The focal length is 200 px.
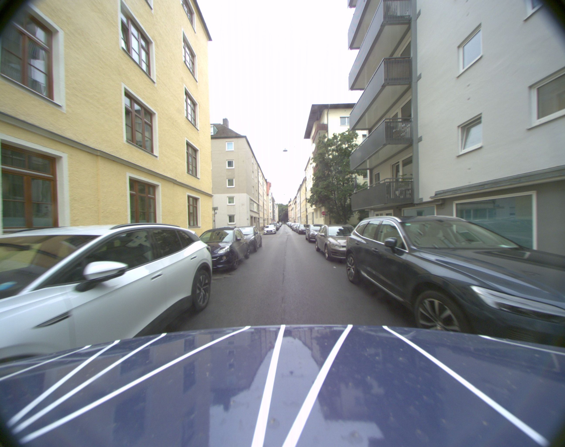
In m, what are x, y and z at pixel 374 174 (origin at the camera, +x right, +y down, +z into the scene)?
(6.17, -3.51, 13.52)

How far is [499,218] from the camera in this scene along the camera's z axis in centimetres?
592

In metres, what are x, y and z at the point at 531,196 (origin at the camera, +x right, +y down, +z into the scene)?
(6.16, -0.73, 4.92)

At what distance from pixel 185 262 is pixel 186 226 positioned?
30.5 ft

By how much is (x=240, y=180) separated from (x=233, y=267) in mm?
24806

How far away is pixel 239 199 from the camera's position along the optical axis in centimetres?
2978

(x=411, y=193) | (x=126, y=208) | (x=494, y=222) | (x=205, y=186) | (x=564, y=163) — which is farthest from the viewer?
(x=205, y=186)

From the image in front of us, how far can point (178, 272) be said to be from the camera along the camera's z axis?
3.03m

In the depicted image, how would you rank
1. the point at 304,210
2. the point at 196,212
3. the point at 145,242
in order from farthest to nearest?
the point at 304,210, the point at 196,212, the point at 145,242

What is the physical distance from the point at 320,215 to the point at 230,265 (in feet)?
95.4

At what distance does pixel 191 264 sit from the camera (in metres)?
3.39

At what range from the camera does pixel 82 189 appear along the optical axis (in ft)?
18.9

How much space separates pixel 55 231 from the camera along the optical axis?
516 cm

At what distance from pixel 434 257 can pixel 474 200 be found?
14.5 feet

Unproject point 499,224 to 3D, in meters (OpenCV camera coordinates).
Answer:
(6.35, -0.04, 5.83)

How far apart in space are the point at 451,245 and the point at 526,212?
11.5ft

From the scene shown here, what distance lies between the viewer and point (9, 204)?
4.65 meters

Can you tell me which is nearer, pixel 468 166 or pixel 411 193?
pixel 468 166

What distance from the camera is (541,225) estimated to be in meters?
4.75

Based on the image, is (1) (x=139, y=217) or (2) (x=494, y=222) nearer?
(2) (x=494, y=222)

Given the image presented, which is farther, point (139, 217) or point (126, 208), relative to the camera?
point (139, 217)

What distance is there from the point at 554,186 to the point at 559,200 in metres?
0.36

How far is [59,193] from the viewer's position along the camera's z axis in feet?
17.0
